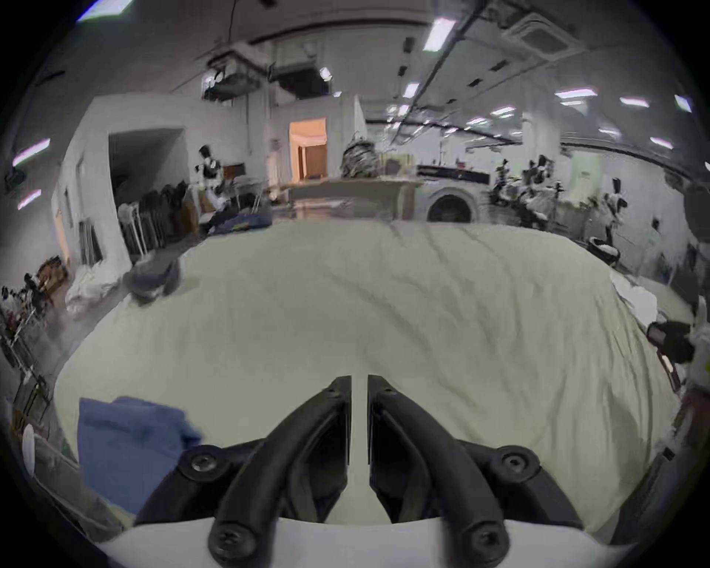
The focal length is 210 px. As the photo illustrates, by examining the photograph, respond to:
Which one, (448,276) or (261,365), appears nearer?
(261,365)

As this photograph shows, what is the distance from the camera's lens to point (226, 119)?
3.68 meters

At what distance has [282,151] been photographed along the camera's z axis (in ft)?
17.28

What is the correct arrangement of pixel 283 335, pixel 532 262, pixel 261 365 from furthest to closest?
pixel 532 262, pixel 283 335, pixel 261 365

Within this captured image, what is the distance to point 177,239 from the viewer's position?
318.1 centimetres

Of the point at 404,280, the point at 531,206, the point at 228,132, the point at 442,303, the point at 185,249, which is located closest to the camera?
the point at 442,303

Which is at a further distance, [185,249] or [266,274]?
[185,249]

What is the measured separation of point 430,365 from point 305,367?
0.564ft

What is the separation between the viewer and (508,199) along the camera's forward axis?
16.178 ft

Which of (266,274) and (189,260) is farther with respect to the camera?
(189,260)

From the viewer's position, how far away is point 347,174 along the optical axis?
1.33 meters

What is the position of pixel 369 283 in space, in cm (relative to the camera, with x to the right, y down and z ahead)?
(3.1, -0.2, 44.1)

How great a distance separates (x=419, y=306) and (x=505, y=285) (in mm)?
253

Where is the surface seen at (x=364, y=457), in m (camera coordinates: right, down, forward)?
(0.010, 0.177, 0.169)

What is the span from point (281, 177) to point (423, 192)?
5711 millimetres

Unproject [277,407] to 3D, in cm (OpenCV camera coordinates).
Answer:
(-9.2, 14.7, 21.3)

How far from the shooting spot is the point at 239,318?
13.45 inches

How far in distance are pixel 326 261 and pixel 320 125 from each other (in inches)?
251.73

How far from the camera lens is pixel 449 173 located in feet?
4.04

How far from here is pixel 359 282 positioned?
0.45 meters

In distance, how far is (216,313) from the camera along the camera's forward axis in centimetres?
34.8

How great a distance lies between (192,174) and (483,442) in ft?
17.49

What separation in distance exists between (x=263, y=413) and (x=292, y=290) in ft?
0.83
